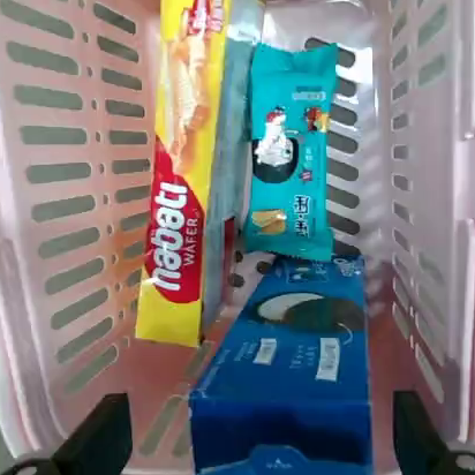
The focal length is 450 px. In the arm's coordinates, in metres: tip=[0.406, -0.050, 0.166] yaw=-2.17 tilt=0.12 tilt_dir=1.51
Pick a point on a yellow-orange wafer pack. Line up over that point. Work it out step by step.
Yellow-orange wafer pack: pixel (187, 190)
Spot straight below the gripper: (266, 394)
Gap right in the picture ≈ -0.047 m
Gap up in the picture ≈ 0.066 m
Picture right, in the arm's axes = (cos(yaw), sin(yaw)) = (cos(-2.17), sin(-2.17)) = (-0.564, -0.826)
Picture up, in the arm's axes = (-sin(yaw), cos(yaw)) = (0.826, -0.564)
Move = gap right × picture right + gap up × picture up = -0.047 × (-0.564, -0.826) + 0.066 × (0.826, -0.564) = (0.081, 0.002) m
New position = tip + move = (0.406, -0.050) + (0.081, 0.002) = (0.487, -0.048) m
Distance to move = √(0.081² + 0.002²) = 0.081 m
Lined up before moving (within 0.02 m)? 0.081 ≥ 0.02, so no
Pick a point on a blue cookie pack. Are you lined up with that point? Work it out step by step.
Blue cookie pack: pixel (289, 387)
Spot straight below the gripper: (266, 394)
Gap right in the picture ≈ 0.009 m
Gap up in the picture ≈ 0.008 m
Picture right, in the arm's axes = (cos(yaw), sin(yaw)) = (cos(-2.17), sin(-2.17)) = (-0.564, -0.826)
Picture up, in the arm's axes = (-sin(yaw), cos(yaw)) = (0.826, -0.564)
Move = gap right × picture right + gap up × picture up = 0.009 × (-0.564, -0.826) + 0.008 × (0.826, -0.564) = (0.002, -0.012) m
New position = tip + move = (0.406, -0.050) + (0.002, -0.012) = (0.408, -0.062) m
Distance to move = √(0.002² + (-0.012)²) = 0.012 m
Lined up (within 0.02 m)? 0.012 < 0.02, so yes
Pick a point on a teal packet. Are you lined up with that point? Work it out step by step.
Teal packet: pixel (289, 167)
Spot straight below the gripper: (266, 394)
Gap right in the picture ≈ -0.004 m
Gap up in the picture ≈ 0.076 m
Picture right, in the arm's axes = (cos(yaw), sin(yaw)) = (cos(-2.17), sin(-2.17)) = (-0.564, -0.826)
Picture up, in the arm's axes = (-sin(yaw), cos(yaw)) = (0.826, -0.564)
Move = gap right × picture right + gap up × picture up = -0.004 × (-0.564, -0.826) + 0.076 × (0.826, -0.564) = (0.065, -0.040) m
New position = tip + move = (0.406, -0.050) + (0.065, -0.040) = (0.471, -0.090) m
Distance to move = √(0.065² + (-0.040)²) = 0.076 m
Lined up (within 0.02 m)? 0.076 ≥ 0.02, so no
